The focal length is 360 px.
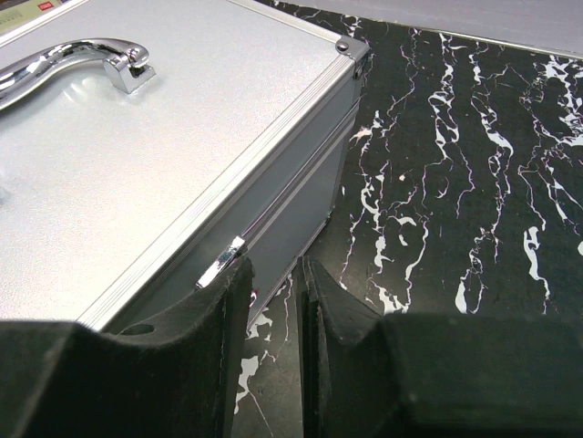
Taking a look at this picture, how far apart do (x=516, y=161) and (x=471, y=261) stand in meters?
0.132

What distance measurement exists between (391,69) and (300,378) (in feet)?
1.163

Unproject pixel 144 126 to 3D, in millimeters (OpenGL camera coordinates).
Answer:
(-61, 39, -147)

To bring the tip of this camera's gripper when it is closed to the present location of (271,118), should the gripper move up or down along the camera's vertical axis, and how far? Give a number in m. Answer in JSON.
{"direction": "up", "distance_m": 0.060}

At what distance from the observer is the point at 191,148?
14.1 centimetres

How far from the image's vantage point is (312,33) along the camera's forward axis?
0.180 meters

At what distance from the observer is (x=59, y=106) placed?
0.152 m

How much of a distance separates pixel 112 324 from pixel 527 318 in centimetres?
10.9

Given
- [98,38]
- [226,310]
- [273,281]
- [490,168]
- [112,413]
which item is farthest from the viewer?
[490,168]

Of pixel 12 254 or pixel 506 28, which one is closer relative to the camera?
pixel 12 254

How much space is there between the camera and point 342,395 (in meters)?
0.058

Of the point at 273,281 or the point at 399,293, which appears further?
the point at 399,293

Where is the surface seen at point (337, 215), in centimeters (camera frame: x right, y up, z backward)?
(4.0, 0.6, -31.5)

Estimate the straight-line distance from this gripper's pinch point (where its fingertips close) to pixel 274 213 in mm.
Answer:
38

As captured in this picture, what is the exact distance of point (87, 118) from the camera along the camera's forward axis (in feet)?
0.488

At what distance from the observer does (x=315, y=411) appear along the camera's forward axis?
8.2 centimetres

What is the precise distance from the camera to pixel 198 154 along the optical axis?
0.140 metres

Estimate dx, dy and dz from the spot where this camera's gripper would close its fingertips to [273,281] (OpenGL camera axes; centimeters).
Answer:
(-0.5, -2.5, -10.7)

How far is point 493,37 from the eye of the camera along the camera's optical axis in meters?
0.461

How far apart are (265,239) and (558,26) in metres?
0.511

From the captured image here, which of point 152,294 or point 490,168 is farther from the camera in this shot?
point 490,168

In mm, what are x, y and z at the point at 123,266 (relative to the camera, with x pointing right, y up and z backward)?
(-54, -14, -115)

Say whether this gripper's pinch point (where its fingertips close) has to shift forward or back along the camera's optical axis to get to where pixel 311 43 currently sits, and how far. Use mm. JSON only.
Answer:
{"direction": "forward", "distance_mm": 27}

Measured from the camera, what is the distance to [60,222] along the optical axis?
0.402ft

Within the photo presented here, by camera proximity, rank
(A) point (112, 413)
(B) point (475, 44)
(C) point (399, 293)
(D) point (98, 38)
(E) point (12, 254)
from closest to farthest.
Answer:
1. (A) point (112, 413)
2. (E) point (12, 254)
3. (D) point (98, 38)
4. (C) point (399, 293)
5. (B) point (475, 44)

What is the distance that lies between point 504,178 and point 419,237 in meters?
0.116

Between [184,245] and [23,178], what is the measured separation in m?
0.069
